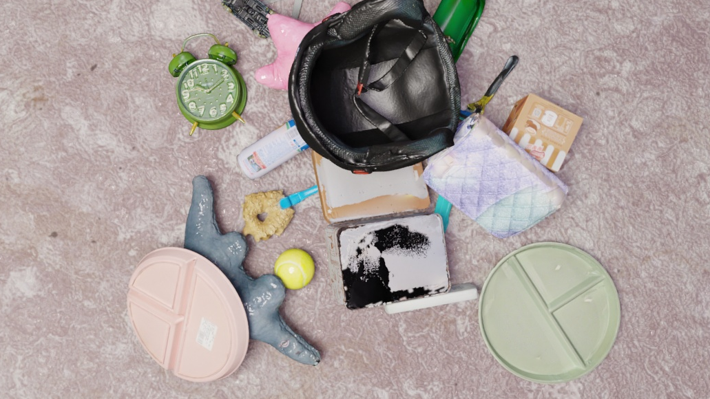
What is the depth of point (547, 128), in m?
0.970
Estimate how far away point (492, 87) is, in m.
1.028
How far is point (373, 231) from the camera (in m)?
0.945
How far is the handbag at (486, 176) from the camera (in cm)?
97.3
